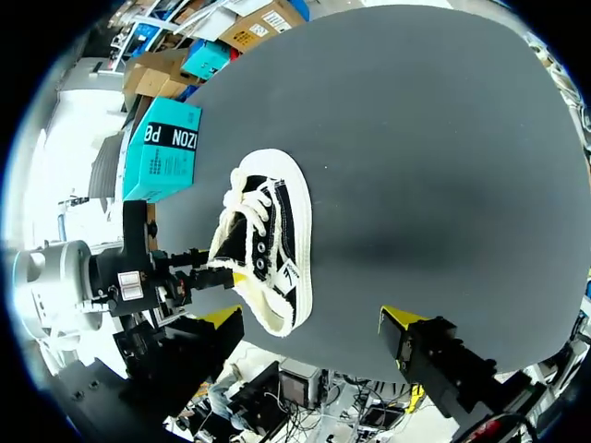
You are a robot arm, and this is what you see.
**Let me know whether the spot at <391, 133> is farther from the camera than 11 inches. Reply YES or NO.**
NO

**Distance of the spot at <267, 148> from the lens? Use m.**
0.288

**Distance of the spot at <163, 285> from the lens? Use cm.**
14.7

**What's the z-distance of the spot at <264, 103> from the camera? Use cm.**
28.5

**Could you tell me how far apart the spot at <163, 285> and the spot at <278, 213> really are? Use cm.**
15.2

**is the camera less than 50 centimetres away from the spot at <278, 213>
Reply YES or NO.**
YES

